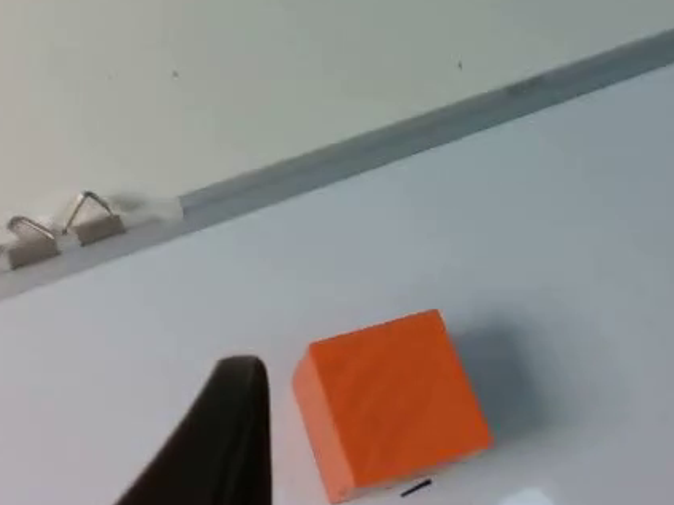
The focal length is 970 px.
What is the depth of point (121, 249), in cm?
39.2
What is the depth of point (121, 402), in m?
0.36
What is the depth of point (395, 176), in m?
0.43
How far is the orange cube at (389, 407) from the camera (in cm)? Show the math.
Actual span ≈ 4.9 cm
Edges: (363, 329), (412, 475)
Apparent span = sqrt((412 - 363)^2 + (475 - 329)^2) = 154 px
Distance = focal length * actual span / apparent span = 970 * 4.9 / 154 = 30.9 cm
